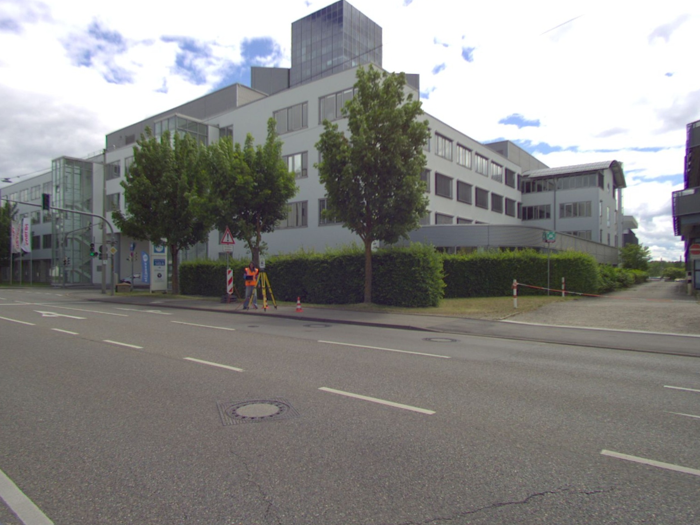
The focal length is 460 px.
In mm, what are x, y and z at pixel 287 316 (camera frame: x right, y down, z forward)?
(-2071, 1736, 15267)

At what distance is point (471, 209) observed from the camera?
4974 cm

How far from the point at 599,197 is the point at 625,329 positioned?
181 ft

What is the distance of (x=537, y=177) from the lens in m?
63.9

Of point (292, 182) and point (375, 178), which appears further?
point (292, 182)

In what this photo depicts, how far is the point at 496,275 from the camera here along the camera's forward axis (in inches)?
943

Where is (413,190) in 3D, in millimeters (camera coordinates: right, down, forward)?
(2117, -2354, 15814)

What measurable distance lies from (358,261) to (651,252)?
180ft

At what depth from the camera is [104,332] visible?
10.6 metres

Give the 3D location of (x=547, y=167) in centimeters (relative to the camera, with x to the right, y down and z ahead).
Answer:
(3244, -1520, 7813)

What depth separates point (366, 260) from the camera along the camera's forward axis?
17.6 metres

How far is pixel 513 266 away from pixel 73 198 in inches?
1931

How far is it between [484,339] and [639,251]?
5787 centimetres

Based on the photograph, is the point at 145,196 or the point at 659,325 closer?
the point at 659,325

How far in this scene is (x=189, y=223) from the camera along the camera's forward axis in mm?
25566

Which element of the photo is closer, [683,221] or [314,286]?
[314,286]

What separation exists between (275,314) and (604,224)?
2347 inches

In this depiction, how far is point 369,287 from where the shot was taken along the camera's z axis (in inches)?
693

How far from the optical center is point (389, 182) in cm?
1600

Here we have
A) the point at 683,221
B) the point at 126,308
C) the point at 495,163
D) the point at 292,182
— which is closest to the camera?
the point at 126,308

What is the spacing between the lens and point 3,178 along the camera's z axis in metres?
27.5

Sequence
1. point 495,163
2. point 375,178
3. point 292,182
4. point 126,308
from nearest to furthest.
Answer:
1. point 375,178
2. point 126,308
3. point 292,182
4. point 495,163

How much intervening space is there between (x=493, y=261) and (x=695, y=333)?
13020 millimetres
